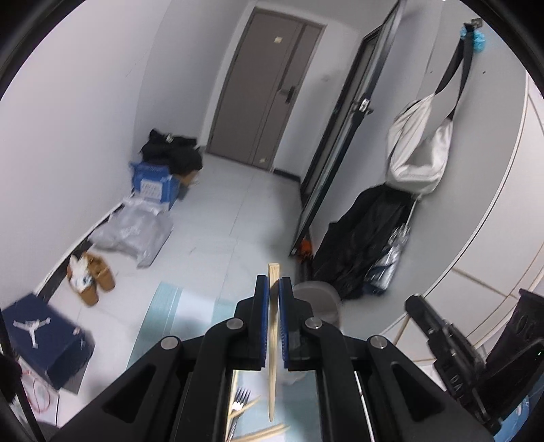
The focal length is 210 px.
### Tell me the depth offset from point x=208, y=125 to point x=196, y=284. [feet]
-4.1 feet.

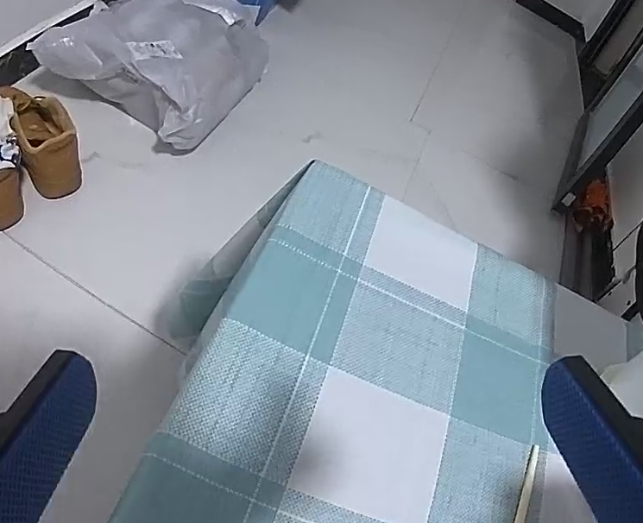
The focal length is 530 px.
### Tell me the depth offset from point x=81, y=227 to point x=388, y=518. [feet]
-1.7 feet.

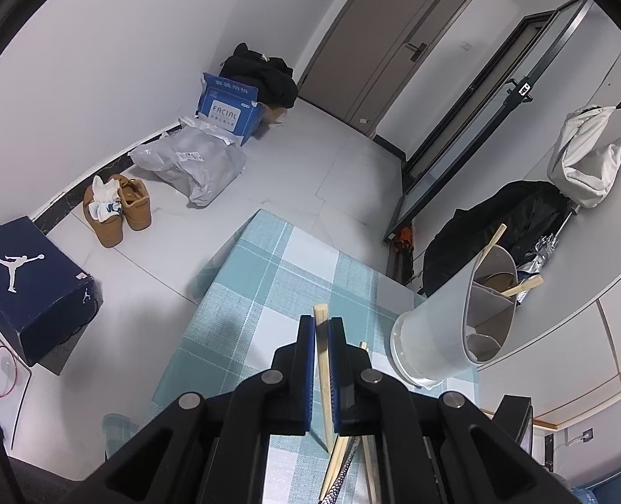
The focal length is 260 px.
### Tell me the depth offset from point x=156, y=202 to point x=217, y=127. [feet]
0.8 feet.

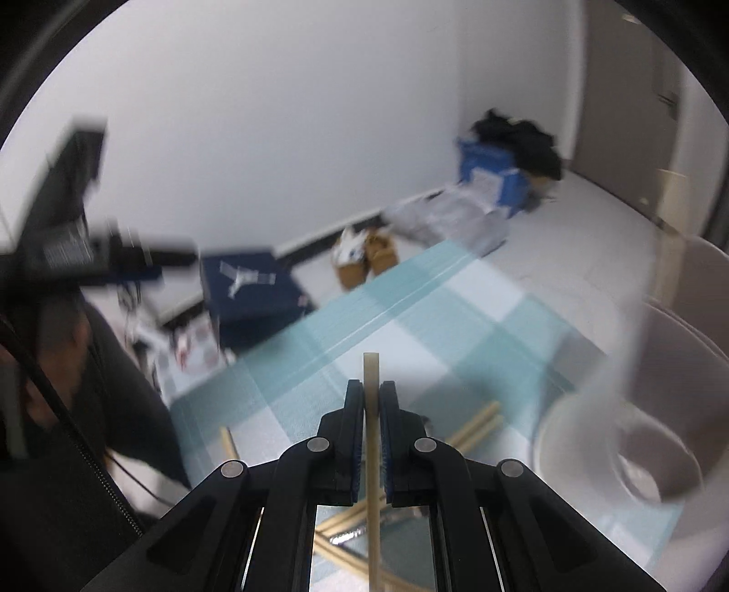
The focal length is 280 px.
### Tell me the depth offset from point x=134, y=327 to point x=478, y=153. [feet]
1.1 feet.

